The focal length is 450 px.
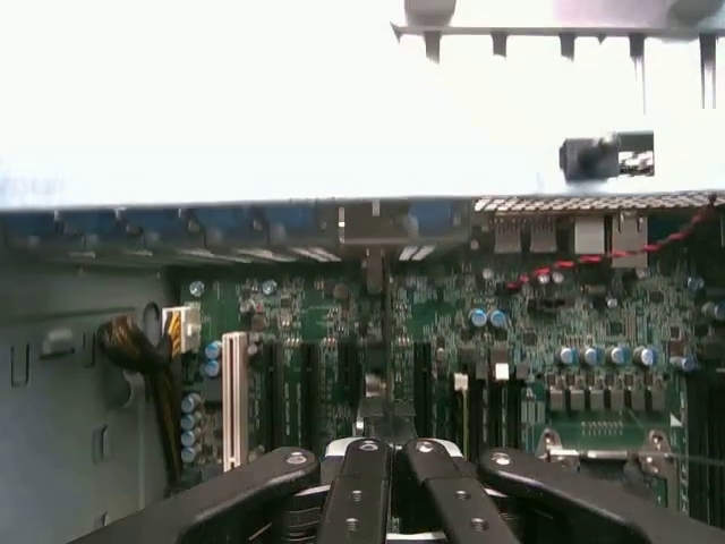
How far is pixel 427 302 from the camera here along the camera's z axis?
0.801 feet

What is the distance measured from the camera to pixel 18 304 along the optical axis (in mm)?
151

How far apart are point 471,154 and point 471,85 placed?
193 millimetres

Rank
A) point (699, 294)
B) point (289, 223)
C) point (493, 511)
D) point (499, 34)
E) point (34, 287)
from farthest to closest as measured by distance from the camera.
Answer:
point (499, 34) > point (699, 294) > point (34, 287) > point (289, 223) > point (493, 511)

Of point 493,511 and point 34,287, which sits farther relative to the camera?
point 34,287

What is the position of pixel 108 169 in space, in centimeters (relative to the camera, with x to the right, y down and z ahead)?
(-5.7, -2.4, 10.0)

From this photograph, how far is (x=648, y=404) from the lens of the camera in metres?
0.232

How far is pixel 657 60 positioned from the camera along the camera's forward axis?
0.257m

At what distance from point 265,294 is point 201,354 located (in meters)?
0.050

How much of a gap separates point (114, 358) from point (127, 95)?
176 mm

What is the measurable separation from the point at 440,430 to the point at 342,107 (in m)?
0.193

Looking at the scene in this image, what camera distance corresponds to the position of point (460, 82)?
262mm

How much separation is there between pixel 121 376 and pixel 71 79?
0.194 m

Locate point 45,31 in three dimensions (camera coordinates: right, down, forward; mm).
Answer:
(-197, -154, 275)

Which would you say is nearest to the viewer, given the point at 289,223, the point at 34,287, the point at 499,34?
the point at 289,223

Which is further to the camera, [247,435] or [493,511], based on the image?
[247,435]

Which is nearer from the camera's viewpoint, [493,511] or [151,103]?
[493,511]

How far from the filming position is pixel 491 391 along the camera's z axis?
0.236m

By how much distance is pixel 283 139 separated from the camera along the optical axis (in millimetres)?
98

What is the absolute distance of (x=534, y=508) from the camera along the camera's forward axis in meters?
0.094

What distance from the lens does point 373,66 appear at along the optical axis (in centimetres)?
26.5

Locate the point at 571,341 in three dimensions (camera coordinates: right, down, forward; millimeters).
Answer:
(113, 34, 238)

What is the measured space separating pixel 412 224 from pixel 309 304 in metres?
0.125
